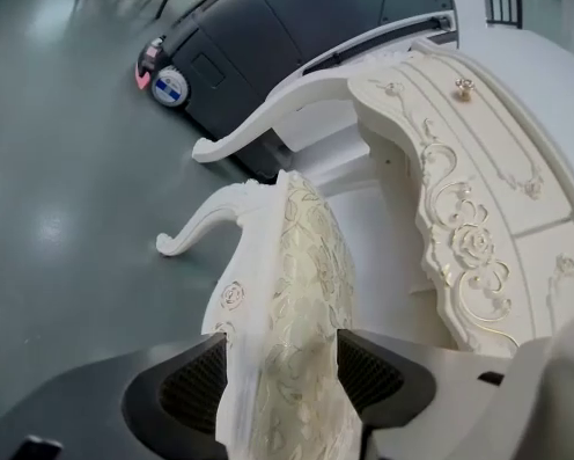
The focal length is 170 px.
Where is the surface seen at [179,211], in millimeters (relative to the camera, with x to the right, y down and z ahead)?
(-313, -60, 468)

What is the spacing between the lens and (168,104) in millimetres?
478

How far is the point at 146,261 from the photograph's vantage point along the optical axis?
0.348 meters

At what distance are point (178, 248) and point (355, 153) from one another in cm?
69.0

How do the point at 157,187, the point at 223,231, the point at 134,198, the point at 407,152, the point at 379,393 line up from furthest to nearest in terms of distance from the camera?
the point at 223,231 > the point at 157,187 > the point at 134,198 > the point at 407,152 > the point at 379,393

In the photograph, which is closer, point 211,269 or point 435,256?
point 435,256

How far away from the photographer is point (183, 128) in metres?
0.544

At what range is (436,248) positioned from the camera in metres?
0.131

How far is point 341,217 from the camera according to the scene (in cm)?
67.0

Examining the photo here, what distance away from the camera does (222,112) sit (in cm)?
54.9

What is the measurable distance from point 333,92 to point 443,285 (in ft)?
1.453

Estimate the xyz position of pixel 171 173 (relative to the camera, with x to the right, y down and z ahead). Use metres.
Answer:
(-0.350, -0.182, 0.474)

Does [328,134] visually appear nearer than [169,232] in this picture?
No

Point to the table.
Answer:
[469, 224]

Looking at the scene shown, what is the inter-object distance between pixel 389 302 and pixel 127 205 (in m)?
0.764

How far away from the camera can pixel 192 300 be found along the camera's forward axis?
1.370 feet

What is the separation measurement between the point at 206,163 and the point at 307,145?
44.1 centimetres

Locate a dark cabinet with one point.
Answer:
(295, 27)

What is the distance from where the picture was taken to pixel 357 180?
642 mm

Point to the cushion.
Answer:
(289, 340)
